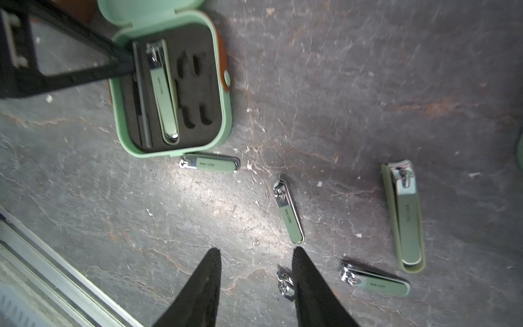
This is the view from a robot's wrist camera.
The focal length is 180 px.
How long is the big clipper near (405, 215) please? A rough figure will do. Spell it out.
Nine centimetres
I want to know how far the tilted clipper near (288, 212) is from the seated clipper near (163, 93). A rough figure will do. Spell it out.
Sixteen centimetres
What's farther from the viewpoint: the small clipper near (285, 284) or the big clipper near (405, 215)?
The small clipper
